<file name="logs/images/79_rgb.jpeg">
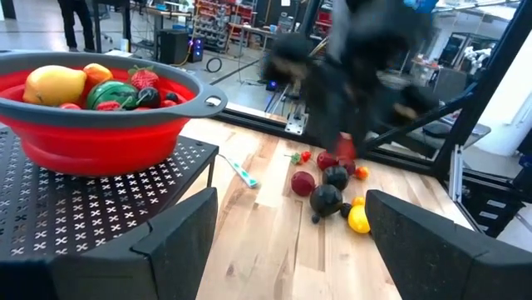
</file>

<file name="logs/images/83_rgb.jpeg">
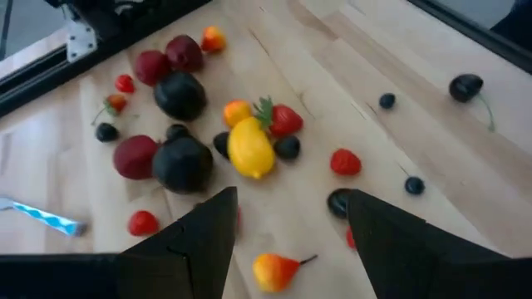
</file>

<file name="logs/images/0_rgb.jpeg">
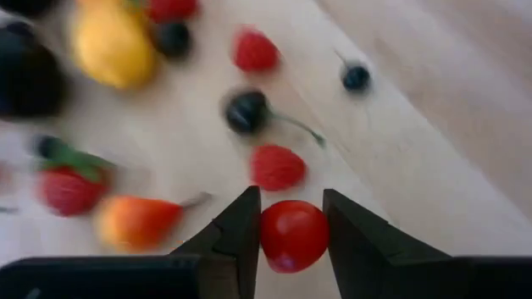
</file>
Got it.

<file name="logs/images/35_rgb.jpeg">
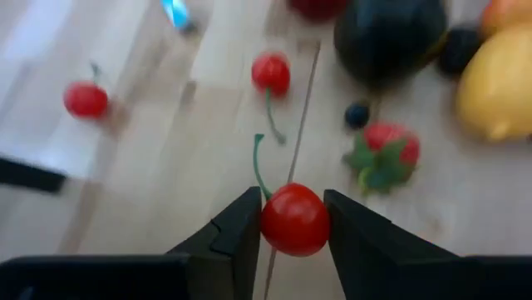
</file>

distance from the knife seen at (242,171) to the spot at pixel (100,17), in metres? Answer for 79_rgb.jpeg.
Approximately 3.925 meters.
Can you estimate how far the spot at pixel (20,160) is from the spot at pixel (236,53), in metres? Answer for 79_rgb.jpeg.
Approximately 4.379 meters.
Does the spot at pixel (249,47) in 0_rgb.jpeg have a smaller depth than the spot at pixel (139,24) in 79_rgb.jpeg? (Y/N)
Y.
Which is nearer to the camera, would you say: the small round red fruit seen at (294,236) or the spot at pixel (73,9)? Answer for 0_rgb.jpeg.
The small round red fruit seen at (294,236).
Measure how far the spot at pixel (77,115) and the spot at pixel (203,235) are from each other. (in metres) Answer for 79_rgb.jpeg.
Approximately 0.146 meters.
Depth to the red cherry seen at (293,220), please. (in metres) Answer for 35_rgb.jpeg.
Approximately 0.087 meters.
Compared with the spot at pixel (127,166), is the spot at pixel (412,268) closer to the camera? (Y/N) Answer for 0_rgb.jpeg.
Y.
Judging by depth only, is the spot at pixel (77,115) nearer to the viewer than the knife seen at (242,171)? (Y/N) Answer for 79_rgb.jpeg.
Y.
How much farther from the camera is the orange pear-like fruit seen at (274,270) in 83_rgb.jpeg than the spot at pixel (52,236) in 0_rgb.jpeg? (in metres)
0.041 meters.
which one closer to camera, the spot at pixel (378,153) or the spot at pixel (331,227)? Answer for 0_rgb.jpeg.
The spot at pixel (331,227).
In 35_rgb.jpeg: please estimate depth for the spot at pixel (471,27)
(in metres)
Approximately 0.149 meters.
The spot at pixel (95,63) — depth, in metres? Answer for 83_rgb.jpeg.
Approximately 0.426 meters.
